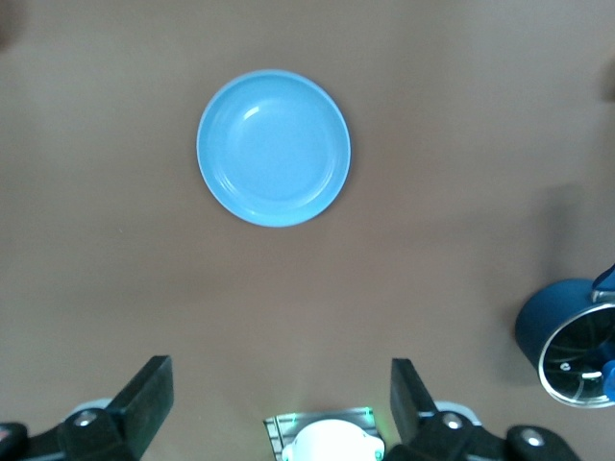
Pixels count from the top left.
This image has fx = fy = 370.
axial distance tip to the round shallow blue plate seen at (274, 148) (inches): 13.9
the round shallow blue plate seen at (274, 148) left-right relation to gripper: left
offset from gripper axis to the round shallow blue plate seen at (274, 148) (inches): left by 1.3, up by 5.2
